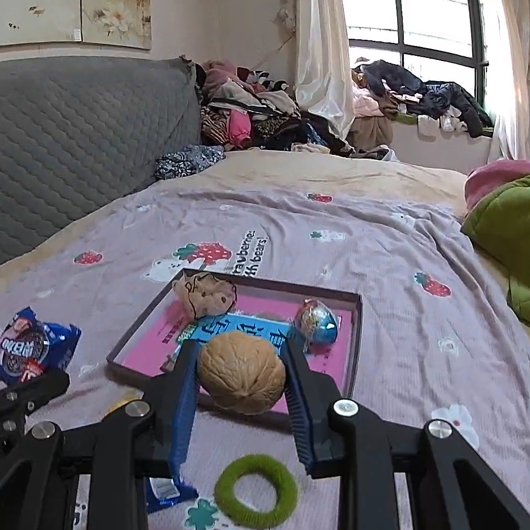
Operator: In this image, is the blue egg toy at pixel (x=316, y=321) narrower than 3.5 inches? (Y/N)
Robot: Y
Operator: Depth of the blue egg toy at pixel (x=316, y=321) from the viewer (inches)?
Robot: That's 15.6 inches.
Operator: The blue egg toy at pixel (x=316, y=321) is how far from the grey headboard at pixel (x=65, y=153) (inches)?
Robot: It's about 37.2 inches.
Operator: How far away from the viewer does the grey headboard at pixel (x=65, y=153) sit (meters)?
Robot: The camera is 0.881 meters from the grey headboard at pixel (x=65, y=153).
